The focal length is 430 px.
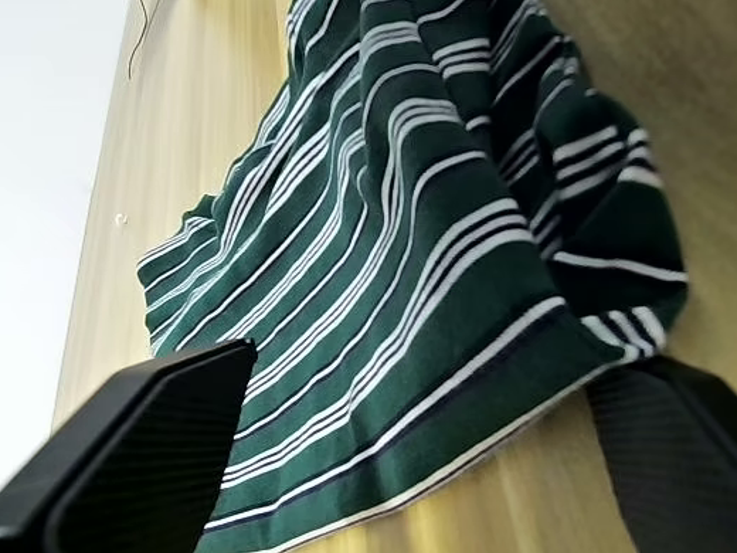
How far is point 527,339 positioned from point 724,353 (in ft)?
0.12

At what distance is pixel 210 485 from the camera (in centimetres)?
7.8

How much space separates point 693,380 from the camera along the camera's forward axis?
61mm

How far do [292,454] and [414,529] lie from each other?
0.06 metres

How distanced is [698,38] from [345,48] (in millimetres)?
145

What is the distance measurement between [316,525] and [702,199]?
0.15 metres

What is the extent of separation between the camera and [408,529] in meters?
0.12

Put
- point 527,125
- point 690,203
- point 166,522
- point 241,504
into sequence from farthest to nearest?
point 241,504 → point 527,125 → point 690,203 → point 166,522

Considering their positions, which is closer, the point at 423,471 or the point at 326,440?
the point at 423,471

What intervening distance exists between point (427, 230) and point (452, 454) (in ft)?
0.19

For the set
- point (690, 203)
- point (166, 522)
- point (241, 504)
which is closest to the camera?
point (166, 522)

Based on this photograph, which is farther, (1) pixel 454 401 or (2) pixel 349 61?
(2) pixel 349 61

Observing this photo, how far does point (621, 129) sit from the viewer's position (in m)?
0.10

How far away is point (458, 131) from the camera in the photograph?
11.3cm

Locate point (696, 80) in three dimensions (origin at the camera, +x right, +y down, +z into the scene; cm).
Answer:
(7.3, -4.4, 9.4)

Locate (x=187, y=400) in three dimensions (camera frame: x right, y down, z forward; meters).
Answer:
(-0.029, 0.020, 0.070)

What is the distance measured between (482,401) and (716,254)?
0.06 m

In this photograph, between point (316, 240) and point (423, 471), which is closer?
point (423, 471)

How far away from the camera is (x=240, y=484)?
18.7cm

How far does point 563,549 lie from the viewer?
0.292 ft

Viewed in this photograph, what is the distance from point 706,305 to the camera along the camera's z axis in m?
0.08

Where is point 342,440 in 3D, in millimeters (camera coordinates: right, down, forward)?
(-9, 56, 143)

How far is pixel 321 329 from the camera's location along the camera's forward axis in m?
0.17
